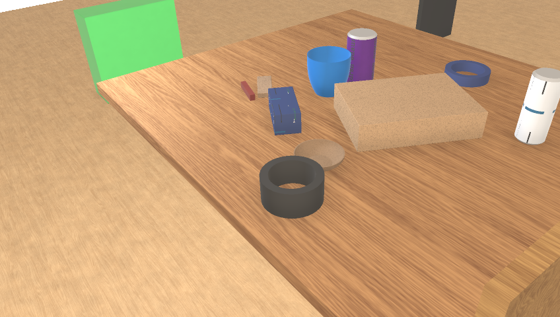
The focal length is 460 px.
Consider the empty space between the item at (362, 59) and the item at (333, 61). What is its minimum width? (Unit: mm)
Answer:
6
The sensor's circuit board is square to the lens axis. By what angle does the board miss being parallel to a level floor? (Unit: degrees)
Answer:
56
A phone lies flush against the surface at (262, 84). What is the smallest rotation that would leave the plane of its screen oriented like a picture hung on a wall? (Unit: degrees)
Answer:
90
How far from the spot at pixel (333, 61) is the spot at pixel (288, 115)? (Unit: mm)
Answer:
252
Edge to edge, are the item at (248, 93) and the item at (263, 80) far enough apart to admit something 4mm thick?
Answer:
Yes
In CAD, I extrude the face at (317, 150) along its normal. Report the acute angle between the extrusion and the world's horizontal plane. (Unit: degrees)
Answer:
58
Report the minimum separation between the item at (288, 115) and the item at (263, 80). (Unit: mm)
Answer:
46
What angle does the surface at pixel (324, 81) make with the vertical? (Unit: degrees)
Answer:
9
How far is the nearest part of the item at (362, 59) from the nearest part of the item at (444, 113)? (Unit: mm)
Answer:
75
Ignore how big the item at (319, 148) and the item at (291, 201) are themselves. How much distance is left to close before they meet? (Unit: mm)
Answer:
8
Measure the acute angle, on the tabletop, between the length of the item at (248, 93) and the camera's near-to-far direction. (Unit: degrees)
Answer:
18
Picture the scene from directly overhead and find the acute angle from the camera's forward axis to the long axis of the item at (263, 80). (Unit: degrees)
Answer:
2
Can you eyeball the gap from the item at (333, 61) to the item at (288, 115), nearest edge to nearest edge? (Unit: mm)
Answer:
57
